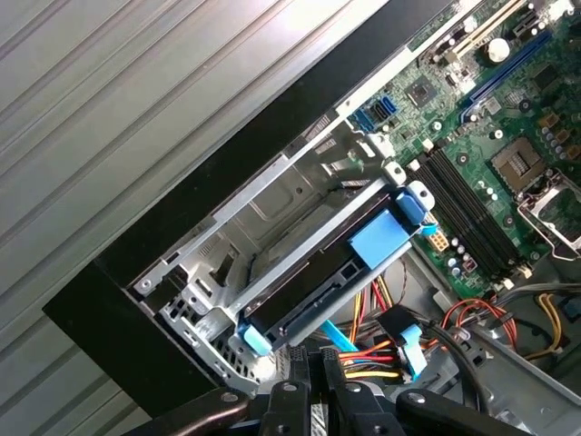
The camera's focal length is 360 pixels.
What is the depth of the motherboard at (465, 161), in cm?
32.2
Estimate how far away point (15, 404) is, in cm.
34.4
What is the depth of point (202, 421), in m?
0.092
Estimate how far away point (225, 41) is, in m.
0.321
